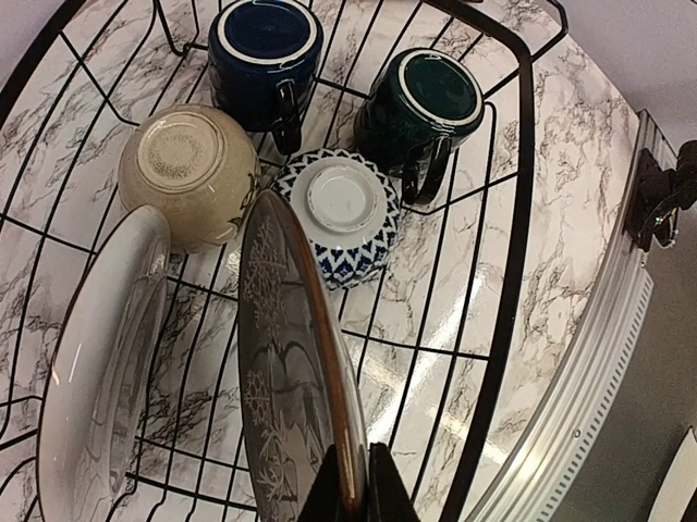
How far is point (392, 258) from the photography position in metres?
0.335

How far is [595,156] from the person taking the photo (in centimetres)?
44.5

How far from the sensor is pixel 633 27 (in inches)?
16.37

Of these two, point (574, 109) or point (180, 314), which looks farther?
point (574, 109)

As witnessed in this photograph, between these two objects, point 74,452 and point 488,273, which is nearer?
point 74,452

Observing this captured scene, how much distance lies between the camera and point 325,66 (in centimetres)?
34.2

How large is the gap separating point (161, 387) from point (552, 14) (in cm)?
77.4

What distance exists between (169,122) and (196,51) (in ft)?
0.531

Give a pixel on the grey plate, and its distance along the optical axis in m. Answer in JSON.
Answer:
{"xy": [285, 359], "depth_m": 0.176}

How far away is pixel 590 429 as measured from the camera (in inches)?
15.15

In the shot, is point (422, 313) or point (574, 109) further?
point (574, 109)

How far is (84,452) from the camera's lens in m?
0.096

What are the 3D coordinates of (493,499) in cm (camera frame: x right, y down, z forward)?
(15.5, 26.0, 33.6)

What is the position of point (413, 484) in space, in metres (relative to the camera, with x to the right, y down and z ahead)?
(0.057, 0.212, 0.315)

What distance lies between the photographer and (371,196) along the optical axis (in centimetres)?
25.3

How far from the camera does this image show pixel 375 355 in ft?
1.050

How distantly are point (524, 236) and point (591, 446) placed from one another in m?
0.388

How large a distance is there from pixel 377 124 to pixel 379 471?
0.245 metres
